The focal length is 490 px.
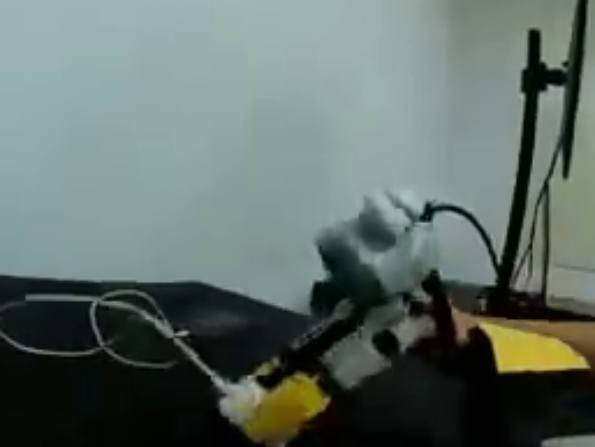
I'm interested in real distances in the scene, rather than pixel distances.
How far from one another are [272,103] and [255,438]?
948 millimetres

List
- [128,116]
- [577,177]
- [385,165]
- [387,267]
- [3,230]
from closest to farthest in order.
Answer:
[387,267], [3,230], [128,116], [385,165], [577,177]

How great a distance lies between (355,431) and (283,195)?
2.906 ft

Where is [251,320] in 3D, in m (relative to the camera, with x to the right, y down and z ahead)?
(-0.075, 0.168, 0.829)

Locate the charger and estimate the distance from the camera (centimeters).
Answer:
(237,401), 33.8 centimeters

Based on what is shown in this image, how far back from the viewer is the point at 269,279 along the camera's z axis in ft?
4.268

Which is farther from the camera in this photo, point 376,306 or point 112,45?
point 112,45

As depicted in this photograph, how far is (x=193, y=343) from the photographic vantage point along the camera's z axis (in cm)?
61.7

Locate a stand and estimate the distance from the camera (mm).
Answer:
(524,154), 1070 mm

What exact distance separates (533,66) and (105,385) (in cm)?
111.0

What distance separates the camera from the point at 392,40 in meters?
1.766

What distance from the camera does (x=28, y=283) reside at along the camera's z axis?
0.659 meters

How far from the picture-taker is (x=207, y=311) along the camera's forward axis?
0.816m

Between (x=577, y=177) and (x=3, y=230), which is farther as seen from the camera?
(x=577, y=177)

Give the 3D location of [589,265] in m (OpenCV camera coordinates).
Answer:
(1.605, 0.313, 2.349)

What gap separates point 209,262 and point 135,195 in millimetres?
277

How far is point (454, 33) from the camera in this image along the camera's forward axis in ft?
8.318

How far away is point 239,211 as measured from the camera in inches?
44.56

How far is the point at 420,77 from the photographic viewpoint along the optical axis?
2096mm
